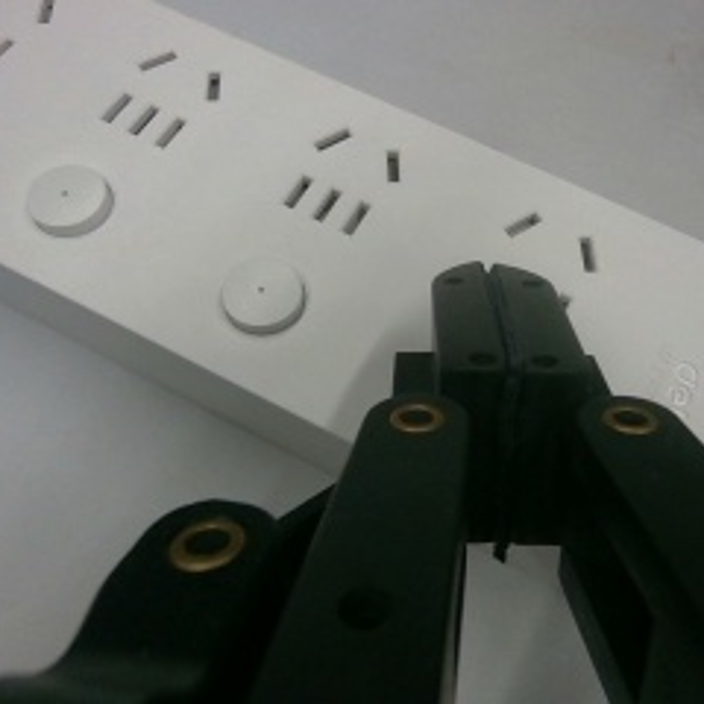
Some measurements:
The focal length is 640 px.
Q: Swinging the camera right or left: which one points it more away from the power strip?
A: right
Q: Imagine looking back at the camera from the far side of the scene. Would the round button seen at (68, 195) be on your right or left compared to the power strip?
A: right
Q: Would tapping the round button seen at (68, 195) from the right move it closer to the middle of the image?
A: no
